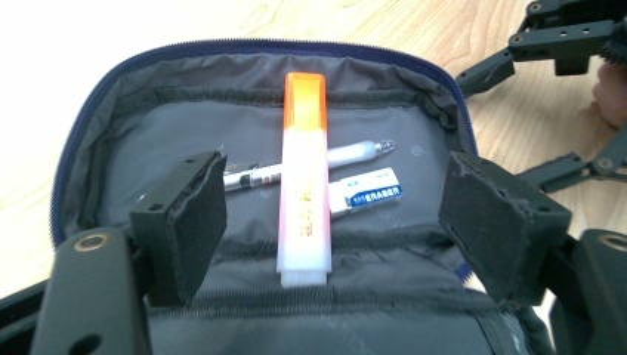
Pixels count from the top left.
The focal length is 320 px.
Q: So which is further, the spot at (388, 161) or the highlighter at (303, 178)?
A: the spot at (388, 161)
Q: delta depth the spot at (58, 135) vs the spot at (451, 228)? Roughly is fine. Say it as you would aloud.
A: ninety-four millimetres
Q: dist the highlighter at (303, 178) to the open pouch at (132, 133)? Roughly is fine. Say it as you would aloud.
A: one hundred two millimetres
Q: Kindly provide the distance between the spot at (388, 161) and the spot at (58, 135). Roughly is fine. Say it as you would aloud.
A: two hundred two millimetres
